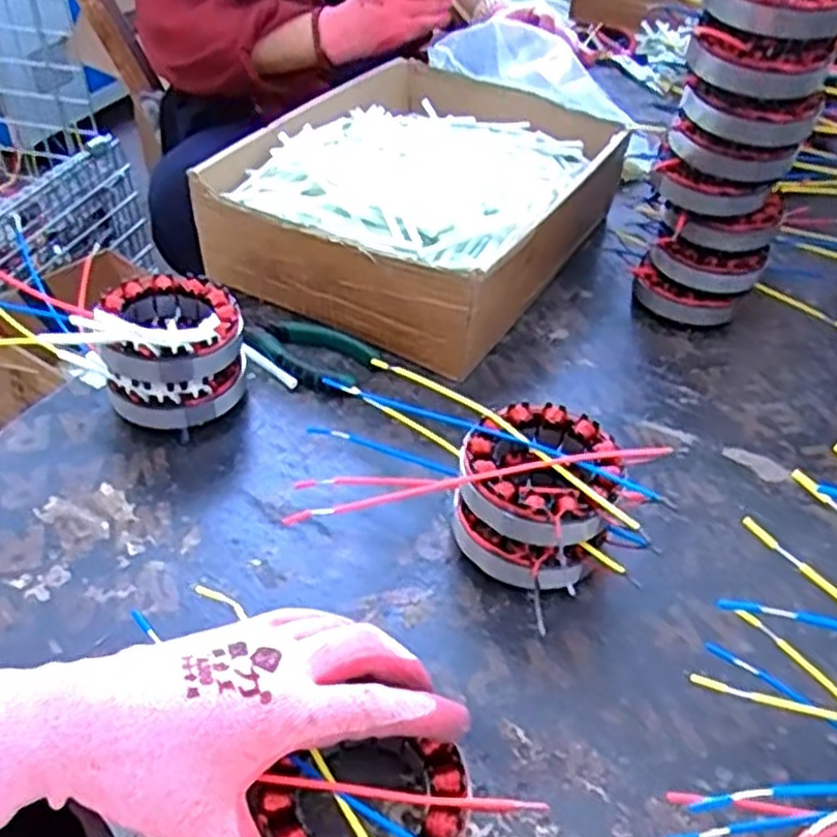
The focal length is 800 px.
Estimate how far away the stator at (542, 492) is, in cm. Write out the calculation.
Endpoints: (459, 492), (619, 492)
Physical size ≈ 8.6 cm
Size in the image = 619 - 459 = 160 px
Depth = focal length × physical size / size in the image = 800 × 8.6 / 160 = 43.0 cm
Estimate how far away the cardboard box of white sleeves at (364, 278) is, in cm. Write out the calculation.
Endpoints: (193, 168), (527, 309)
Physical size ≈ 30.1 cm
Size in the image = √((527 - 193)² + (309 - 168)²) = 363 px
Depth = focal length × physical size / size in the image = 800 × 30.1 / 363 = 66.3 cm
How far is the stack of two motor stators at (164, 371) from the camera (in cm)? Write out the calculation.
Endpoints: (170, 275), (170, 430)
Physical size ≈ 9.9 cm
Size in the image = 430 - 275 = 155 px
Depth = focal length × physical size / size in the image = 800 × 9.9 / 155 = 51.1 cm
